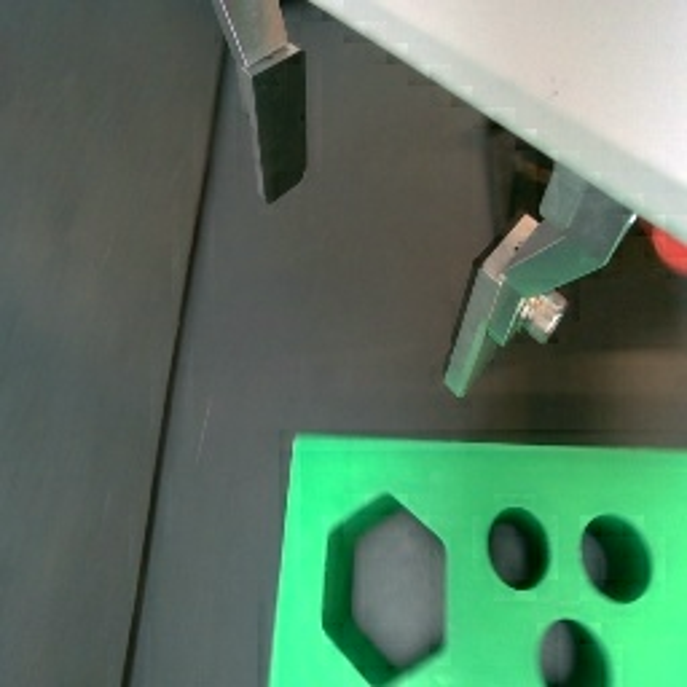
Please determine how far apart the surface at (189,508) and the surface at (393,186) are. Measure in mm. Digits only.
199
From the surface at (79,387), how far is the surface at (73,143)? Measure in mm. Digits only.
120
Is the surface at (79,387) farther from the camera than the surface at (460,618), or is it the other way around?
surface at (79,387)
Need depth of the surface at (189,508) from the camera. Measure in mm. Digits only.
250
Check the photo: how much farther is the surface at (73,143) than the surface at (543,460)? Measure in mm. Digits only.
107
